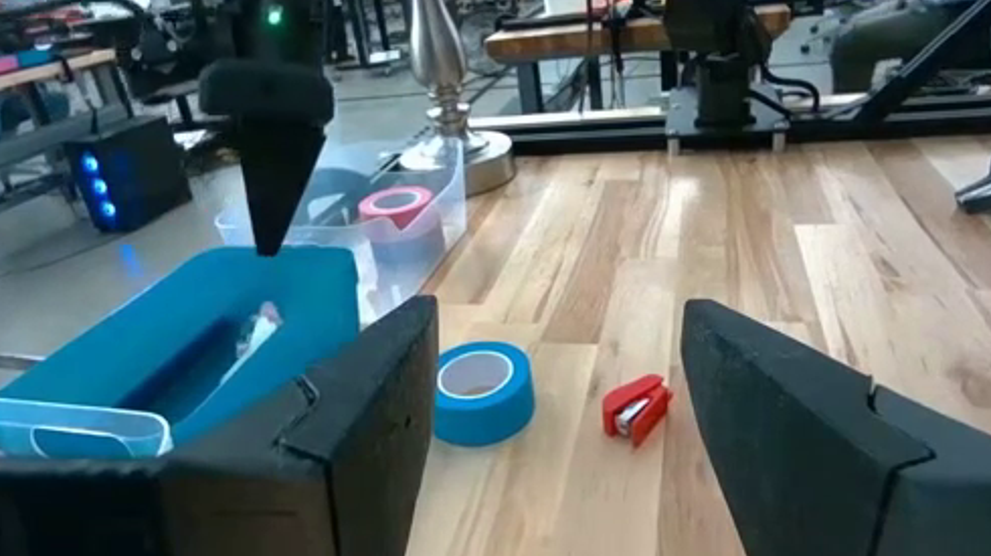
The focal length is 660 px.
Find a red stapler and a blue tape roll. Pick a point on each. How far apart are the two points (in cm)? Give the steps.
Red stapler: at (636, 403), depth ≈ 35.0 cm
Blue tape roll: at (484, 368), depth ≈ 38.0 cm
Offset in the image plane ≈ 8.3 cm
Depth offset = 38.0 - 35.0 = 3.0 cm
Total distance = sqrt(offset in the image plane^2 + depth offset^2) = sqrt(8.3^2 + 3.0^2) = 8.8 cm
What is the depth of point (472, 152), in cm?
72.6
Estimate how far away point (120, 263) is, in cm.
304.8
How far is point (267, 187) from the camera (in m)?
0.36
